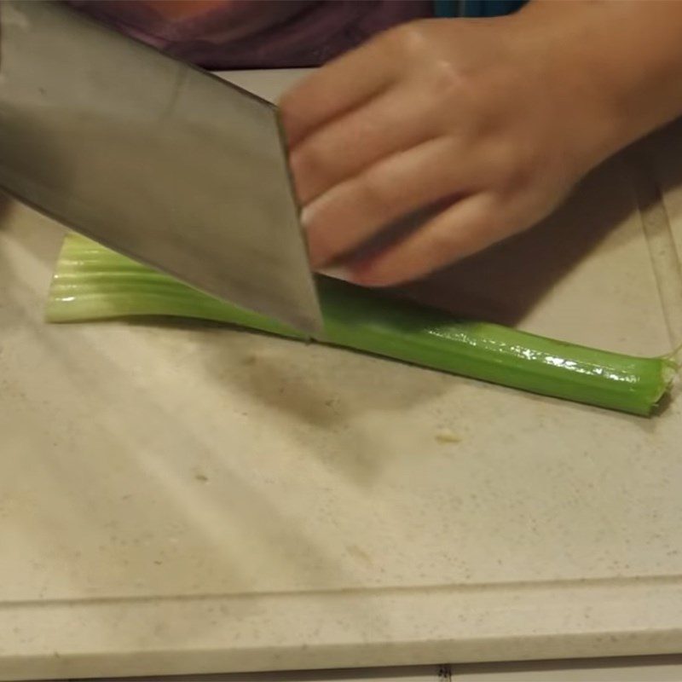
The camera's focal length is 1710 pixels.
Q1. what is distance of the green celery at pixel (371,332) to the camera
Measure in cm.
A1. 57.5 centimeters

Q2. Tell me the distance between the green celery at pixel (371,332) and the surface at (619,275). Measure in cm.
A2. 9.3 centimeters

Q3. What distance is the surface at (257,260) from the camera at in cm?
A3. 52.2 centimeters

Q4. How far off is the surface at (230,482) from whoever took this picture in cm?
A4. 55.2 centimeters

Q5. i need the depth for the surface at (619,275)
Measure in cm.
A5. 60.0 centimeters

